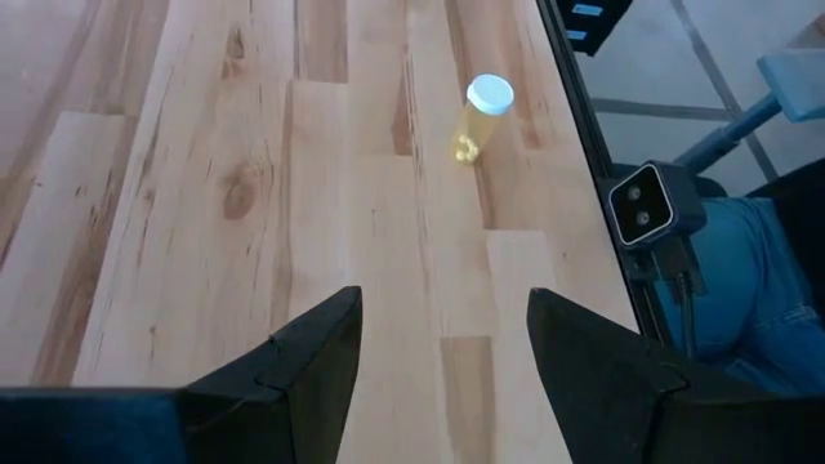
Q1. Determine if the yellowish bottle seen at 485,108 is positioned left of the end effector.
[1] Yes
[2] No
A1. 2

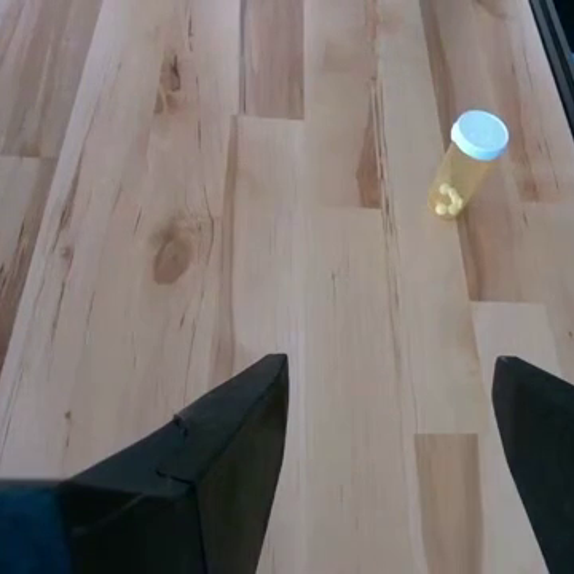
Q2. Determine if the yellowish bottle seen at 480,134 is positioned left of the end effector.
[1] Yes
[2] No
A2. 2

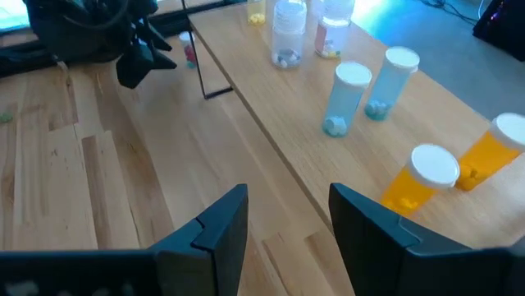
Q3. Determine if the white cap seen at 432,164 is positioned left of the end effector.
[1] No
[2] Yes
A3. 1

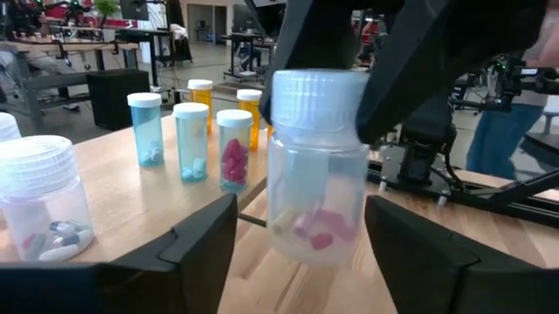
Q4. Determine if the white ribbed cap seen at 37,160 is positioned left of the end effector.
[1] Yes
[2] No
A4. 1

